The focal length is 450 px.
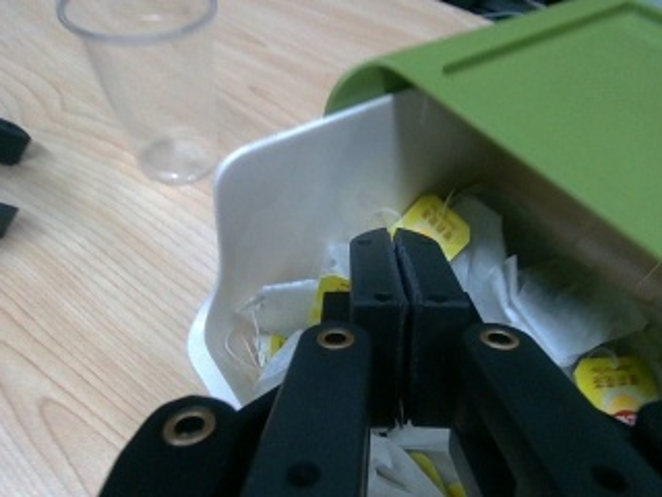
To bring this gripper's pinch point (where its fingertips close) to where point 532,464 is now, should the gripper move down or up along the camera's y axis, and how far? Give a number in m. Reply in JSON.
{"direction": "down", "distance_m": 0.018}

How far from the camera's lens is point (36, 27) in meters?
0.38

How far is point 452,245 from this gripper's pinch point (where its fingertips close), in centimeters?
6.3

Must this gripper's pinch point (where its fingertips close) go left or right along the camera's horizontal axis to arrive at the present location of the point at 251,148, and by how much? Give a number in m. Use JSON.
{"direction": "left", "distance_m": 0.032}

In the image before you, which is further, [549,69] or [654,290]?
[654,290]

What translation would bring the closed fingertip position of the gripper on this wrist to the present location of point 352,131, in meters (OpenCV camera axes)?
(-0.006, -0.041, 0.020)

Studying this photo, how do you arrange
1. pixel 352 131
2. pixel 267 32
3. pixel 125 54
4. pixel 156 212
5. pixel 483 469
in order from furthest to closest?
pixel 267 32
pixel 156 212
pixel 125 54
pixel 352 131
pixel 483 469

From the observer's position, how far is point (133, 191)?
26.5cm

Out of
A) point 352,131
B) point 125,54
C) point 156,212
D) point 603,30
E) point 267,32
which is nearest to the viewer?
point 352,131

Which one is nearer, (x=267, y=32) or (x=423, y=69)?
(x=423, y=69)

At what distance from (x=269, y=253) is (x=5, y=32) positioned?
37.5 centimetres

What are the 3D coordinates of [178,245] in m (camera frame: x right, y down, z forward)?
(-0.081, -0.002, 0.243)

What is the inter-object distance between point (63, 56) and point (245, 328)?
315 millimetres

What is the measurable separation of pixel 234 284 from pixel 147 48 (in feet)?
0.40

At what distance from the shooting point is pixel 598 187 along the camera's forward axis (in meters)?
0.10

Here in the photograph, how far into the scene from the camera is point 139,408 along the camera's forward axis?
0.616 ft

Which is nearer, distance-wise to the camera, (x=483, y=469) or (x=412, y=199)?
(x=483, y=469)

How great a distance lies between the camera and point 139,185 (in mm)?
269

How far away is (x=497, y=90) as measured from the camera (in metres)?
0.12

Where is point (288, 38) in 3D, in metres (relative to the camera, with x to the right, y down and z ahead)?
(-0.037, -0.183, 0.392)

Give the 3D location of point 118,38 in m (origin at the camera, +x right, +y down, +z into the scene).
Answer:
(-0.089, -0.088, 0.190)

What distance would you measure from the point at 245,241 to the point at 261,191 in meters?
0.02

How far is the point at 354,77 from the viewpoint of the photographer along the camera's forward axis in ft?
0.40

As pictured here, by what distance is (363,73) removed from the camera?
124 millimetres

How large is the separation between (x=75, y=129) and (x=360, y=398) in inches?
12.14

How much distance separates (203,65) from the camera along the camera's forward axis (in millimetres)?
224

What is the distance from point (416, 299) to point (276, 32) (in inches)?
14.99
